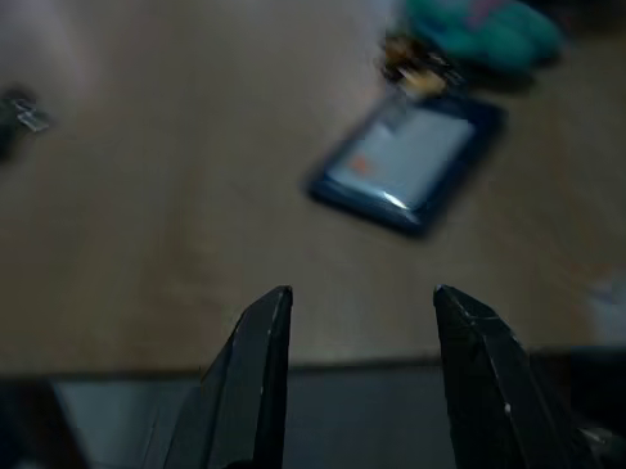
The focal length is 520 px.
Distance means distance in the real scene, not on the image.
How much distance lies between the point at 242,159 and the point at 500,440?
0.222m

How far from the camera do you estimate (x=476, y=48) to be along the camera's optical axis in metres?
0.298

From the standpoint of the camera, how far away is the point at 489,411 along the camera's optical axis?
0.252 ft

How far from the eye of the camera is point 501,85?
294 millimetres

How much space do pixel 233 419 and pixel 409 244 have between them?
158 mm

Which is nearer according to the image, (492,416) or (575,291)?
(492,416)

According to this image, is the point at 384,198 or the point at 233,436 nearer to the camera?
the point at 233,436

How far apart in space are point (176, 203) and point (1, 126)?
0.538 ft

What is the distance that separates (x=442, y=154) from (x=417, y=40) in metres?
0.104

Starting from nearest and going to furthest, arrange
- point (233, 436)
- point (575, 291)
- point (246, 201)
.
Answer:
point (233, 436) → point (575, 291) → point (246, 201)

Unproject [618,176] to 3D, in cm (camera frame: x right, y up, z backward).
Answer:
(13.9, 2.6, -22.9)

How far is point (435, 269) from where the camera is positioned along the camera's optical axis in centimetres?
20.6

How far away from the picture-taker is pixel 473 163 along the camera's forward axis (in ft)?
0.823

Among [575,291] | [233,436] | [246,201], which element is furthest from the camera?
[246,201]

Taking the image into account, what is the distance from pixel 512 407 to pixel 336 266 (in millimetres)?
143

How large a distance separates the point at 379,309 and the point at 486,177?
9.2 cm

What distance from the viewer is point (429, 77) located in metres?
0.295

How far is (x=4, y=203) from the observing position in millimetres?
281

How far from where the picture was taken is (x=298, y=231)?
229 millimetres

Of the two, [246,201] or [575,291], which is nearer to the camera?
[575,291]

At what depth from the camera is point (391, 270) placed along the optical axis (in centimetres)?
20.9

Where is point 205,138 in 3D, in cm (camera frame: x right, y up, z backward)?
(-6.1, 5.4, -29.4)

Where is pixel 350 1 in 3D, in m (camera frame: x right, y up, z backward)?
(0.028, 0.176, -0.391)
